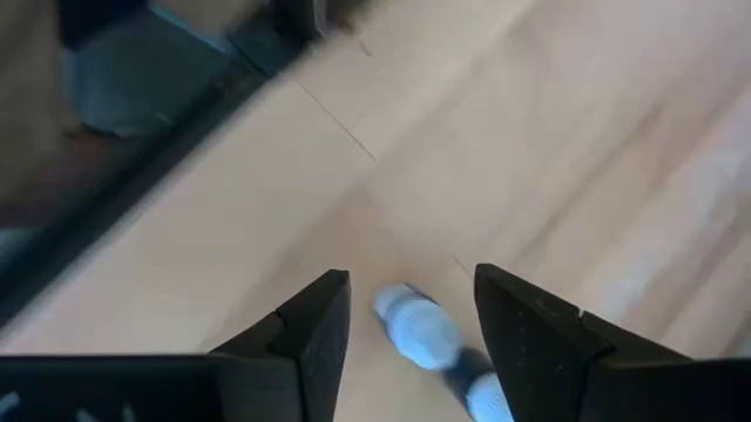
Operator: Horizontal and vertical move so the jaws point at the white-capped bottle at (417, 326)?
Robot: 0.001 meters right and 0.011 meters down
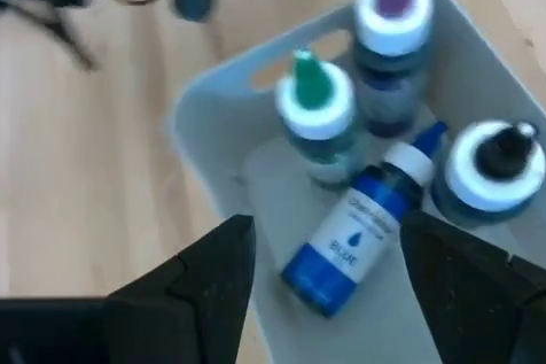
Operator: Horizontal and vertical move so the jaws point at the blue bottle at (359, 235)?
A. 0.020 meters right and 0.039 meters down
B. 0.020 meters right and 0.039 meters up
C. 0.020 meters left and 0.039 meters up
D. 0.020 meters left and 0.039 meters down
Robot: A
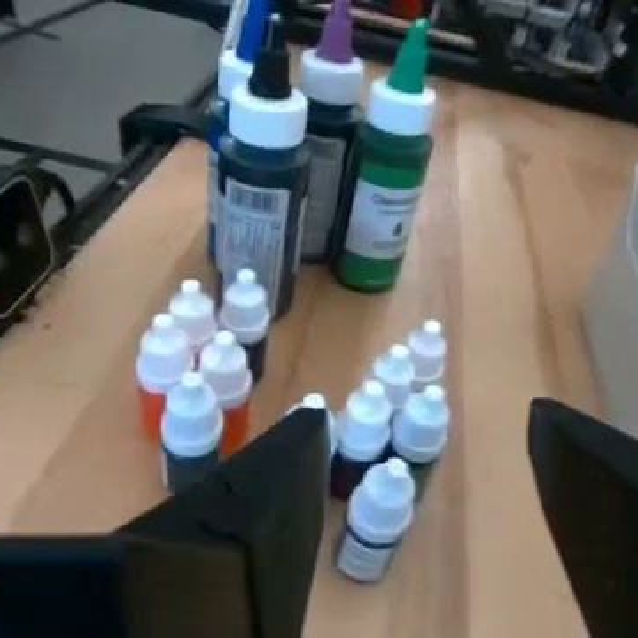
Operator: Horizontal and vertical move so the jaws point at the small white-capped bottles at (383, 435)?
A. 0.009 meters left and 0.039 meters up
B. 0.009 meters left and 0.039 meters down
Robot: B
